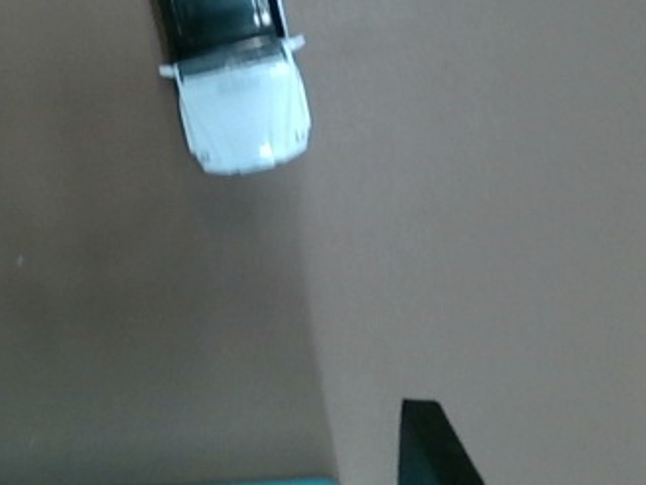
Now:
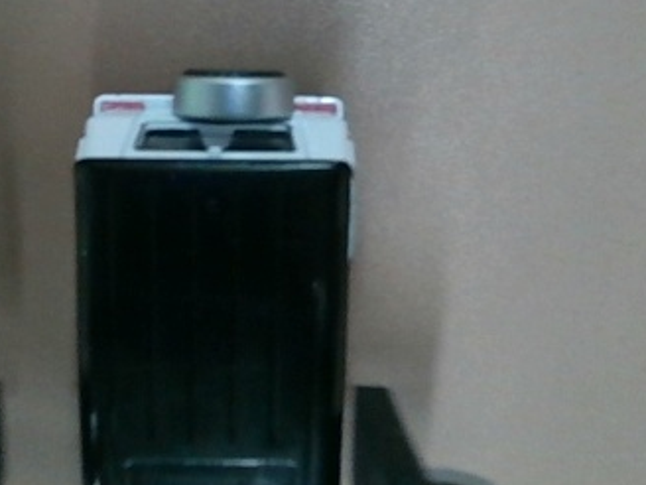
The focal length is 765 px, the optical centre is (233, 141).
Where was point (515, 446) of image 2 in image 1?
[391, 28]
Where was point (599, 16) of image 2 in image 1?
out of view
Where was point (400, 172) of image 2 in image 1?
out of view
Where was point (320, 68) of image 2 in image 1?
out of view
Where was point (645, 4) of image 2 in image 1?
out of view
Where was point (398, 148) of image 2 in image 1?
out of view
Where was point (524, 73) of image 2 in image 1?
out of view
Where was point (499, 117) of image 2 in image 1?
out of view
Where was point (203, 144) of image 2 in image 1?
out of view
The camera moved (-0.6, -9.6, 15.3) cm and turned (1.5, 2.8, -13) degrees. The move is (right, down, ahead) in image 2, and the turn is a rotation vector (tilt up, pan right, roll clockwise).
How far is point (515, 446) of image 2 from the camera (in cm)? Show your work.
Same point in image 1: (391, 28)
Lens distortion: small
With the camera's turn undone = (391, 28) rotated by (-1.5, -2.8, 13) degrees = (371, 83)
Disparity in y = 83 − 446 = -363 px
Pixels from centre = 83 − 141 = -58 px
Depth = (focal length × move down − pixels from centre × move ahead) ÷ disparity = (765 × (-9.6) − (-58) × 15.3) ÷ (-363) = (-7344 − (-887.4)) ÷ (-363) = -6456.6 ÷ (-363) = 17.8 cm
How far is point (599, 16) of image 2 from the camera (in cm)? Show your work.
Same point in image 1: out of view, so can't triangulate
Estimated depth ≈ 16.4 cm
